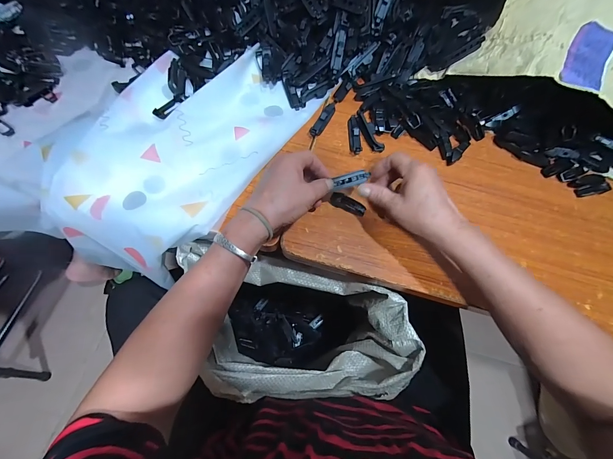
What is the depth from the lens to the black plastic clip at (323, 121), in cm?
45.6
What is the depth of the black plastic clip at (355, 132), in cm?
45.0
